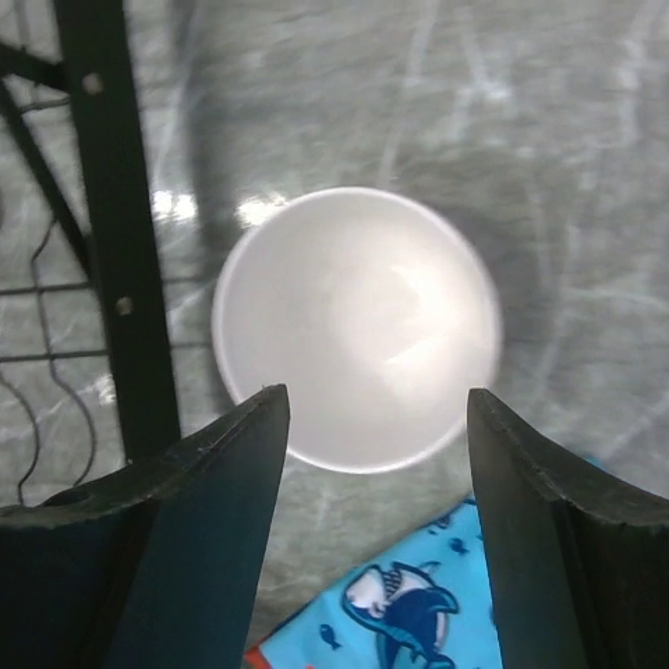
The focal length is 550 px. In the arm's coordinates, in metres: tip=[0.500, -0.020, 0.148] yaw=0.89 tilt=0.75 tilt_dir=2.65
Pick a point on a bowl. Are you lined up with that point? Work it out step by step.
Bowl: at (353, 300)
Going straight down, the gripper lands at: (430, 334)
Gap right in the image ≈ -0.041 m
Gap up in the image ≈ 0.016 m
Image right, in the arm's axes = (cos(yaw), sin(yaw)) = (cos(0.89), sin(0.89)) = (0.629, 0.777)
Image up, in the arm's axes = (-sin(yaw), cos(yaw)) = (-0.777, 0.629)
Move = gap right · image right + gap up · image up = -0.041 · (0.629, 0.777) + 0.016 · (-0.777, 0.629) = (-0.038, -0.022) m
Target = tip + move = (0.500, -0.020) + (-0.038, -0.022) = (0.462, -0.042) m
Distance to move = √((-0.038)² + (-0.022)²) = 0.044 m
Lined up (within 0.02 m)? 0.044 ≥ 0.02, so no
